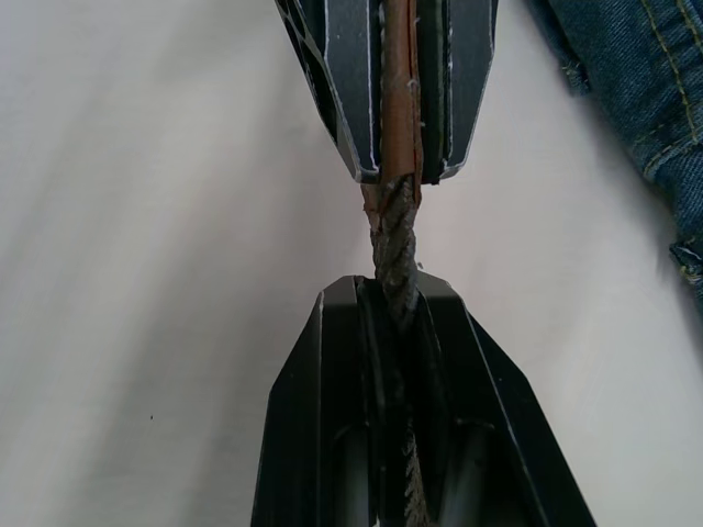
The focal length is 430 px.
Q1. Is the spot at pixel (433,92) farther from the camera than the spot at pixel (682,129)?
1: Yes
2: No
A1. 2

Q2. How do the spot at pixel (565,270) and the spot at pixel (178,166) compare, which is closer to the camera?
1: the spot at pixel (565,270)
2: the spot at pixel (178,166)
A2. 1

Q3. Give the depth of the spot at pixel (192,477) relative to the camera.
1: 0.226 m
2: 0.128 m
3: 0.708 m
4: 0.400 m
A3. 2

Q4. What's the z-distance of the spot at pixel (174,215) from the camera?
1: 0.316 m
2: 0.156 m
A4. 2

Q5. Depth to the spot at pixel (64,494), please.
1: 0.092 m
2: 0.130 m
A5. 2

